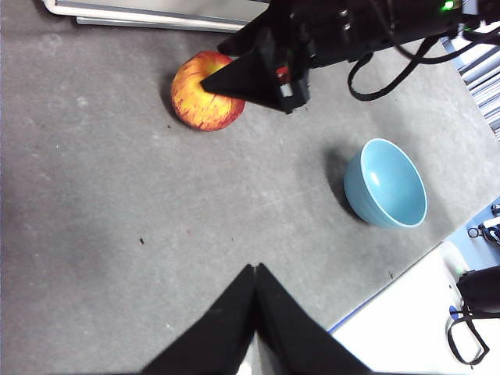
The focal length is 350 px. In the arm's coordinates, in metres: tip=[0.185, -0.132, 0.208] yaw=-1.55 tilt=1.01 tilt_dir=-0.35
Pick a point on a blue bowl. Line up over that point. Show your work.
Blue bowl: at (386, 183)
Going straight down, the gripper lands at: (127, 347)
Gap right in the picture ≈ 0.314 m
Gap up in the picture ≈ 0.234 m
Picture right, in the arm's axes = (cos(yaw), sin(yaw)) = (cos(-1.55), sin(-1.55)) = (0.021, -1.000)
Picture up, in the arm's axes = (-sin(yaw), cos(yaw)) = (1.000, 0.021)
Move = gap right × picture right + gap up × picture up = 0.314 × (0.021, -1.000) + 0.234 × (1.000, 0.021) = (0.241, -0.309) m
Goal = tip + move = (0.185, -0.132) + (0.241, -0.309) = (0.426, -0.441) m
Length of the move = √(0.241² + (-0.309)²) = 0.392 m
Lined up already (within 0.02 m)? 0.392 ≥ 0.02, so no
